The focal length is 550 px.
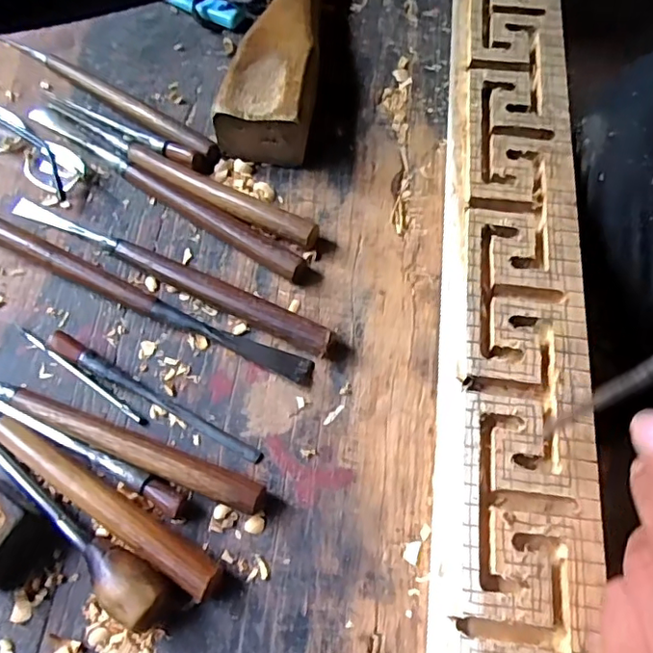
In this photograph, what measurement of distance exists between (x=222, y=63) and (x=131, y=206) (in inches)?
6.13

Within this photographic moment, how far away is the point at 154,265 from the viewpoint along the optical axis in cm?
36.2

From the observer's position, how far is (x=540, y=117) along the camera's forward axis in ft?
1.266

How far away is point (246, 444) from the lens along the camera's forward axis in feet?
1.070

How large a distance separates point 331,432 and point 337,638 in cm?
10.7

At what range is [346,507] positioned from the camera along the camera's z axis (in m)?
0.310

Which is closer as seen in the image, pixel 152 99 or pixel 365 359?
pixel 365 359

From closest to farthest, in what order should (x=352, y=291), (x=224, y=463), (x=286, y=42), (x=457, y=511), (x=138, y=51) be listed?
(x=457, y=511)
(x=224, y=463)
(x=352, y=291)
(x=286, y=42)
(x=138, y=51)

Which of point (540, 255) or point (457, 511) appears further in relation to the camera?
point (540, 255)

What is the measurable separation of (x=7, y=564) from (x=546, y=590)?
0.928ft

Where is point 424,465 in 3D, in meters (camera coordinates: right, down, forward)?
(0.056, 0.080, 0.317)

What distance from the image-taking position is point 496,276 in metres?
0.336

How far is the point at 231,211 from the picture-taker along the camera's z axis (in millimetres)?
379

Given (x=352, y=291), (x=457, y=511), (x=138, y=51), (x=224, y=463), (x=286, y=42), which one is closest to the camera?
(x=457, y=511)

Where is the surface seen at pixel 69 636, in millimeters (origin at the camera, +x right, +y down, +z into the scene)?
(-134, 162, 288)

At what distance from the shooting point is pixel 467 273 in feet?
1.107

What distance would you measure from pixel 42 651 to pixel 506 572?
240mm

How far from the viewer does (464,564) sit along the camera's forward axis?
27.0cm

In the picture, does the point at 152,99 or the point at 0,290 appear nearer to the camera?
the point at 0,290

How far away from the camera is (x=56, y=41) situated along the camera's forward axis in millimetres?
462

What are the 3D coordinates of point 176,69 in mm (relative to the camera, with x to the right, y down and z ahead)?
(-124, -212, 454)

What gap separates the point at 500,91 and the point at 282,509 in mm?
321

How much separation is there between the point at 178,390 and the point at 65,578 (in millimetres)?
117
